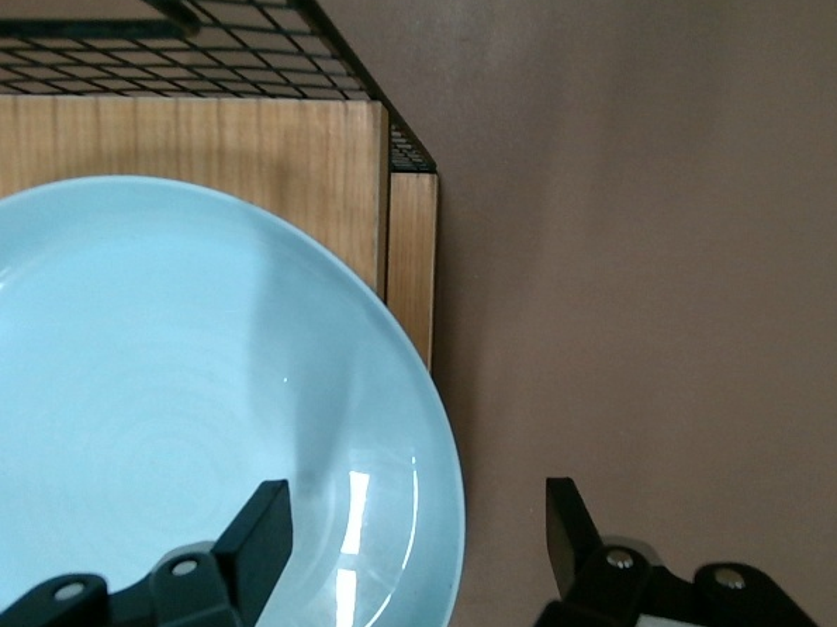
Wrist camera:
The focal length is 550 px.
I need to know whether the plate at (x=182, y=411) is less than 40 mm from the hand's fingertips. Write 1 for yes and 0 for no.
0
